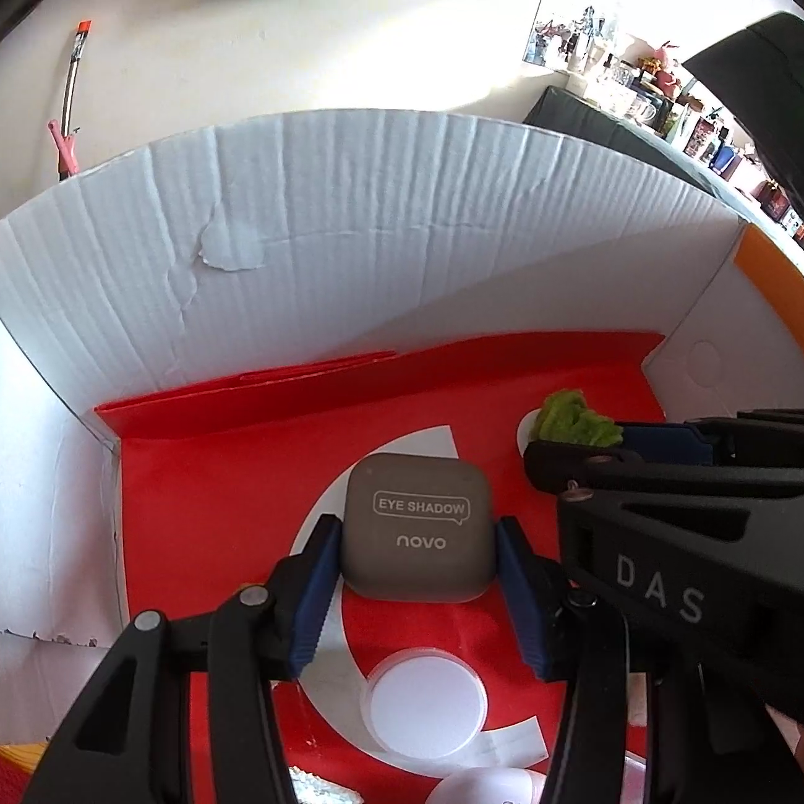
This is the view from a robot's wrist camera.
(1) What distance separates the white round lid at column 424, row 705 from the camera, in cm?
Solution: 9.3
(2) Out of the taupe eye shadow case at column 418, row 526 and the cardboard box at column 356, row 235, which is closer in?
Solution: cardboard box
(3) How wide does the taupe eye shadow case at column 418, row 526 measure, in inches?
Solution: 1.8
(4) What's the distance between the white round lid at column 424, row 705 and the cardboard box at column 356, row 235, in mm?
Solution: 135
